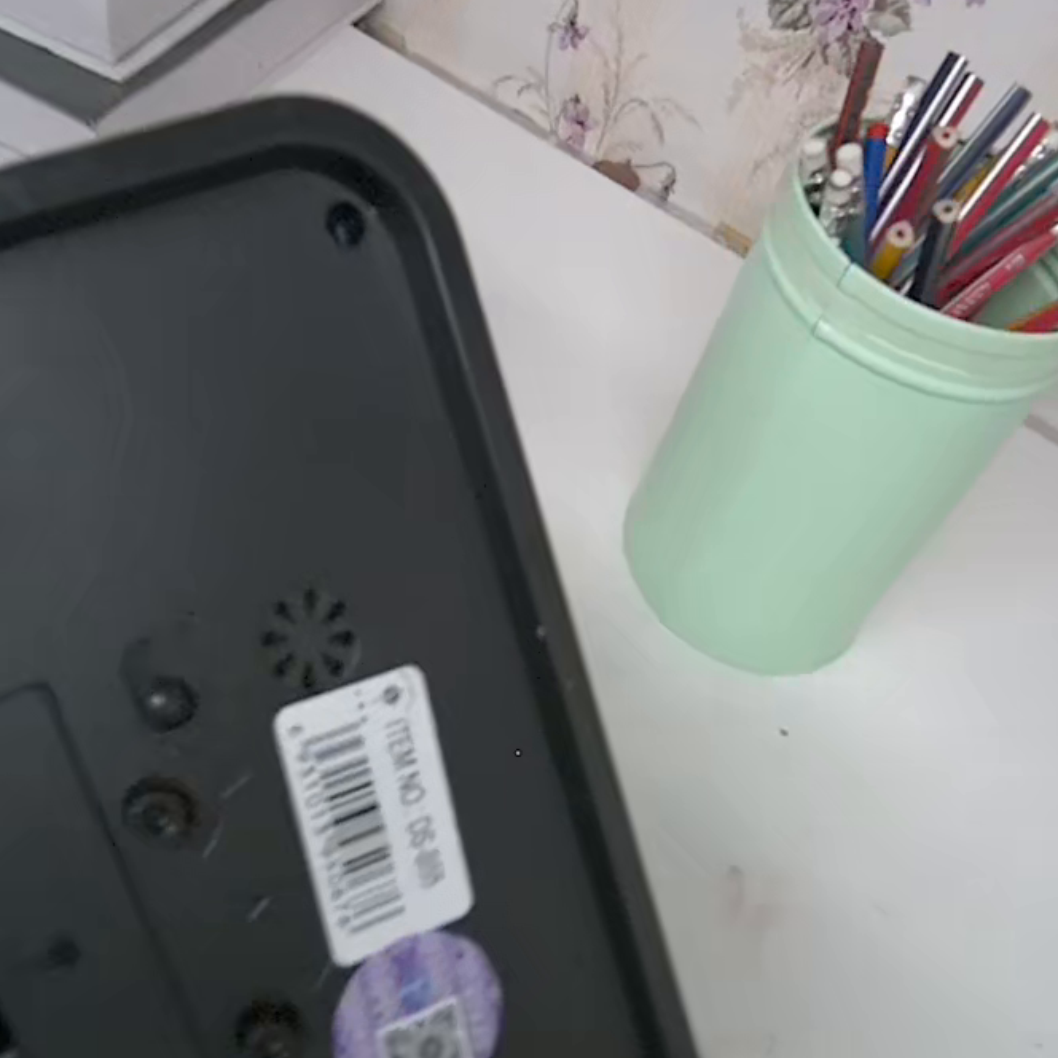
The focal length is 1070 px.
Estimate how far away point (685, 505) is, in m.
0.388
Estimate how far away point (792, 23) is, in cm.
54.1
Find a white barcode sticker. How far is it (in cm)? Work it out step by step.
Pixel: (354, 736)
Opposite edges: (344, 688), (408, 934)
Span in the image = √((408 − 344)² + (934 − 688)²) = 254 px
Real span ≈ 3.0 cm
Distance from the camera = focal length × real span / span in the image = 1070 × 3.0 / 254 = 12.6 cm
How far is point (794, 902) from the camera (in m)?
0.367
